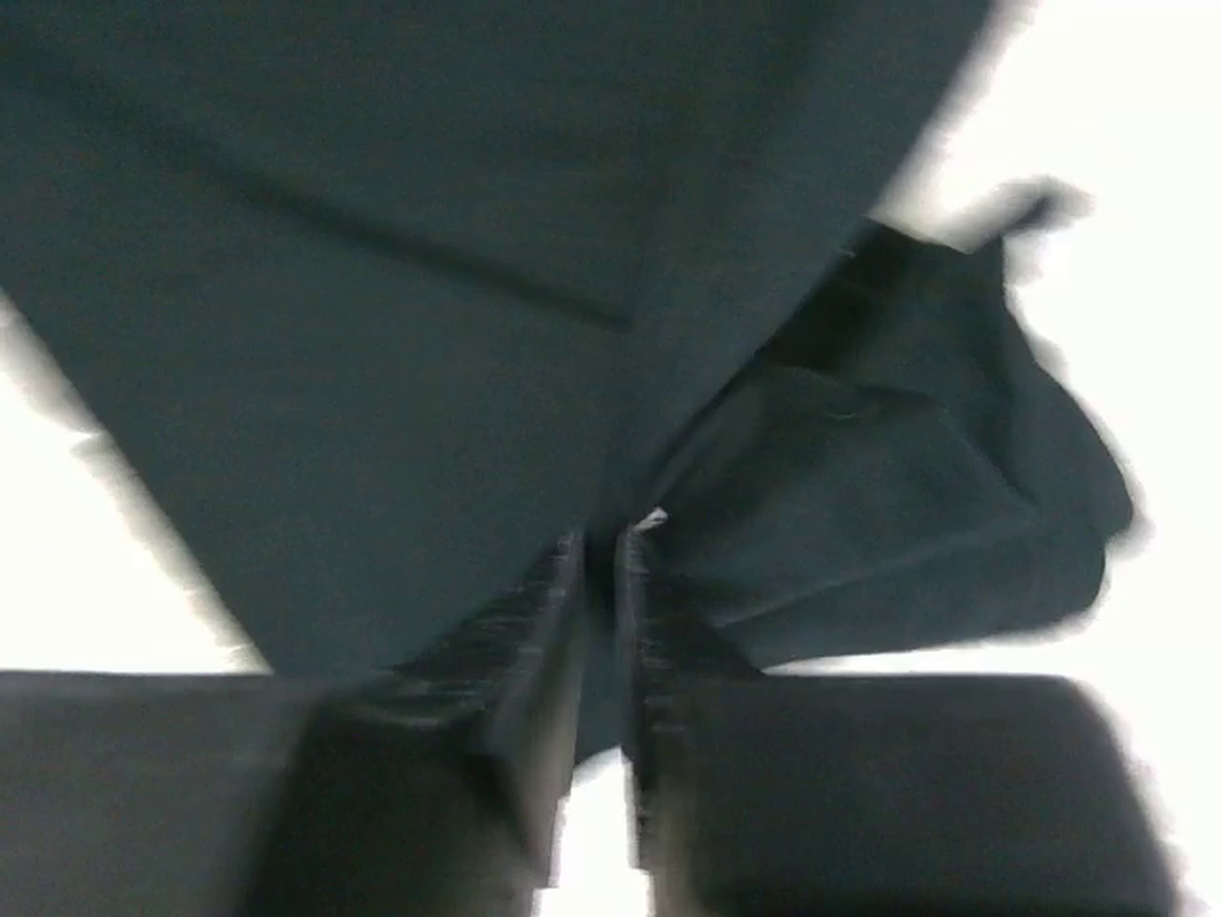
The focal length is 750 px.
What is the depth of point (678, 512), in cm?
21.8
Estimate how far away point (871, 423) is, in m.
0.223
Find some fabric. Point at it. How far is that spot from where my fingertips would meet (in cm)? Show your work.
Where the fingertips would meet: pixel (599, 547), depth ≈ 14.9 cm
Fabric: pixel (417, 291), depth ≈ 21.4 cm
Ahead = object depth − fingertip depth = 21.4 − 14.9 = 6.5 cm
Right of the fingertips ≈ -5.4 cm
Down from the fingertips ≈ -6.5 cm
Total distance = √(ahead² + right² + down²) = √(6.5² + (-5.4)² + (-6.5)²) = 10.7 cm
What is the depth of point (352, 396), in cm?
22.0
